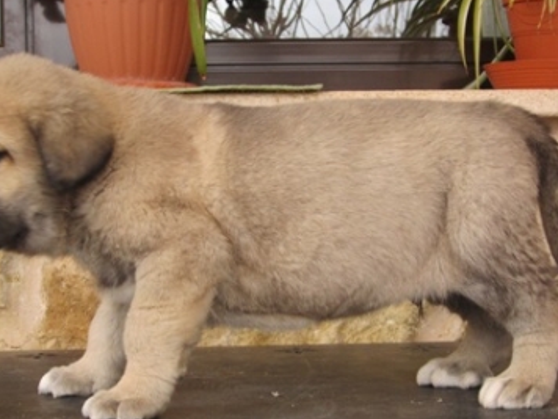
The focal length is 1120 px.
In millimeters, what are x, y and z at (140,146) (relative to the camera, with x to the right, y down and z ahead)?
(-232, -105, 1892)

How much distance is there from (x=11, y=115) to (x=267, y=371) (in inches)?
30.1

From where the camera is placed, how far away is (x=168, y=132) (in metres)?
1.93

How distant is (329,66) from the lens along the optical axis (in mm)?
3235

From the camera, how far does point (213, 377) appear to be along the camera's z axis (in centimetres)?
216

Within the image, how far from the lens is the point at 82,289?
9.36 ft

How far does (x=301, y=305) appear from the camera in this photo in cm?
196

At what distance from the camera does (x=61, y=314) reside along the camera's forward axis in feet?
9.36

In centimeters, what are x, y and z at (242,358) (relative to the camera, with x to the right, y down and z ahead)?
(-8, 32, 241)

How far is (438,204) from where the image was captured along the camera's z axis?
6.37 feet

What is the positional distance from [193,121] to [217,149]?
77 millimetres

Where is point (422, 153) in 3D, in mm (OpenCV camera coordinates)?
(250, -98, 1955)

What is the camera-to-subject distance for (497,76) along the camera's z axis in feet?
9.82

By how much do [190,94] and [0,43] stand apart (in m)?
0.72

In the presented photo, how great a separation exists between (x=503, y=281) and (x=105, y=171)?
0.70 meters

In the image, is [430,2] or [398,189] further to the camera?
[430,2]

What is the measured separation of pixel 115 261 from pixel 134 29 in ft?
3.67

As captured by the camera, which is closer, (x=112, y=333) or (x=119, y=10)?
(x=112, y=333)

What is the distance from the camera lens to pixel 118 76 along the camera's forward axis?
2.88 metres

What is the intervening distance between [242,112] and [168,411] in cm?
57

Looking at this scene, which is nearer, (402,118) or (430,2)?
(402,118)
